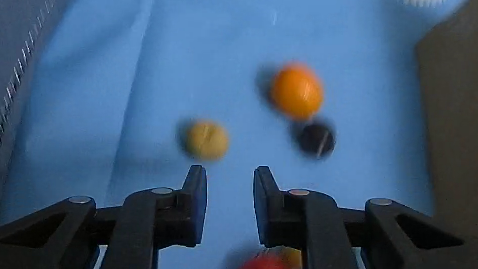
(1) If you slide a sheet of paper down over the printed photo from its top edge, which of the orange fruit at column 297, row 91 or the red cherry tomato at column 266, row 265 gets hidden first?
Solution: the orange fruit
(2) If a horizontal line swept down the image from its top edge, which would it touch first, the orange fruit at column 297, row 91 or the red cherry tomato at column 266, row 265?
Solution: the orange fruit
